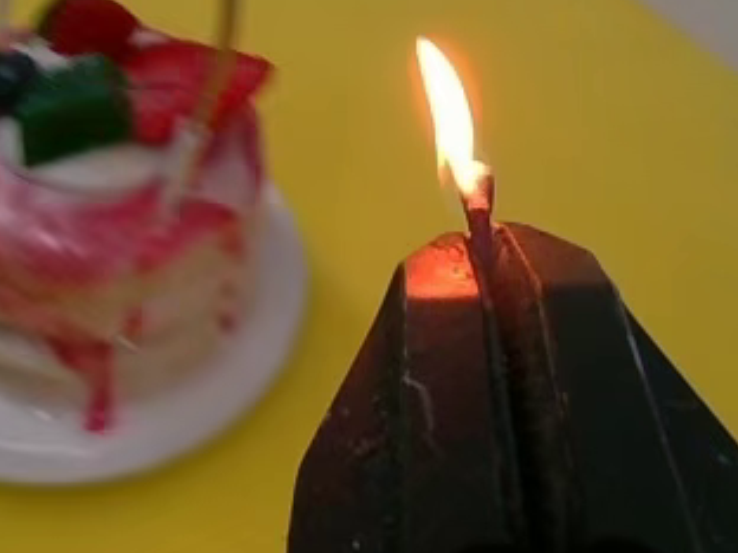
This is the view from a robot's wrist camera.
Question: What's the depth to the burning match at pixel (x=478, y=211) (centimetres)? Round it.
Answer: Close to 10cm.

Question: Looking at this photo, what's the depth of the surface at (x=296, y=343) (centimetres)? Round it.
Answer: It's about 27cm away.

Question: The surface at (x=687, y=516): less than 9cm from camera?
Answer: Yes.

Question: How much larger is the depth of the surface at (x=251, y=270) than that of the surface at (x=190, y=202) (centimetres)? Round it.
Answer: Something like 5cm.

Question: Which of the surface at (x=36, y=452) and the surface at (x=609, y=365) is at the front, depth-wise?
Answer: The closer one is the surface at (x=609, y=365).

